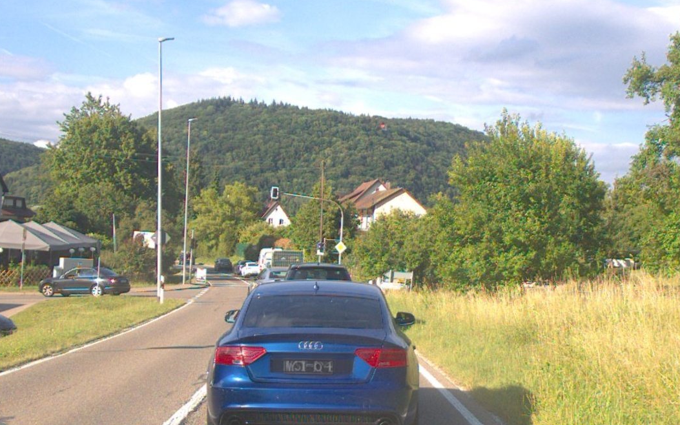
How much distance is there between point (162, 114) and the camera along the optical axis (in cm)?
4261

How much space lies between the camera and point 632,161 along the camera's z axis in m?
30.7

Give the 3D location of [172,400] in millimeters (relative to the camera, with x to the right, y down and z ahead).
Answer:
(-1917, 2059, 11906)

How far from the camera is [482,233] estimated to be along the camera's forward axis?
3709 centimetres

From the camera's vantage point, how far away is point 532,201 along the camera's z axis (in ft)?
116

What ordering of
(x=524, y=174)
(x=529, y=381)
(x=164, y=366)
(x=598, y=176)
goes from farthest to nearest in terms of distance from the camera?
(x=598, y=176), (x=524, y=174), (x=164, y=366), (x=529, y=381)

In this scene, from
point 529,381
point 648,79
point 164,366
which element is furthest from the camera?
point 648,79

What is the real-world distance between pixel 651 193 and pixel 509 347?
17.2 metres

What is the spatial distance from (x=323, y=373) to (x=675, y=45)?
25823 mm

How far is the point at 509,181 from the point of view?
117 feet

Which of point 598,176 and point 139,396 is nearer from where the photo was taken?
point 139,396

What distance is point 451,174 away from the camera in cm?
3722

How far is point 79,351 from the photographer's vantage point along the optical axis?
18.8m

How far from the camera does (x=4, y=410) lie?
1104 cm

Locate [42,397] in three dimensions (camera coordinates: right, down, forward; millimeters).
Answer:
(-3473, 2059, 12169)

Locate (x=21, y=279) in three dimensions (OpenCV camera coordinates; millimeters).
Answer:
(-18319, 3681, 60363)

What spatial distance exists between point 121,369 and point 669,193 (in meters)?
22.8

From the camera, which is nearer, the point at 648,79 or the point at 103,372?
the point at 103,372

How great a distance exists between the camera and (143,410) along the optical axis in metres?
11.1

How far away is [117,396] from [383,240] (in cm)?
5635

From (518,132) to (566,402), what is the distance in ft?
88.4

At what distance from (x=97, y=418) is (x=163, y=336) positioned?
12.7 m

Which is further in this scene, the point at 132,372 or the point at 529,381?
the point at 132,372
